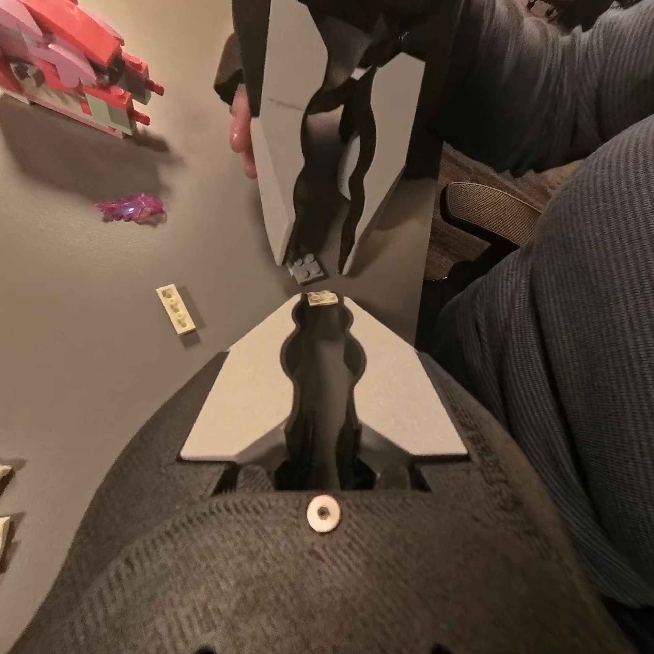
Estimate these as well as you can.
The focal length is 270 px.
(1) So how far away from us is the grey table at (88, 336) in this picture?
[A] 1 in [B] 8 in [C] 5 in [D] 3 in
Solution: C
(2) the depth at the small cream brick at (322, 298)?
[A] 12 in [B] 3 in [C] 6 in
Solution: C
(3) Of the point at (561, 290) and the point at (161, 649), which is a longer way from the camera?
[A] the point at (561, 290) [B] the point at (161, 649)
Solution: A
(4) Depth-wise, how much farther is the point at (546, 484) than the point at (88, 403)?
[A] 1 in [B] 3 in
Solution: B
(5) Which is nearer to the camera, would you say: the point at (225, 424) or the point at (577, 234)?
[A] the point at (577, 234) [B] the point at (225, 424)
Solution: B
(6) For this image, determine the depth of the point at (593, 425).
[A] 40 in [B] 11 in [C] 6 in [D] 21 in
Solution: C
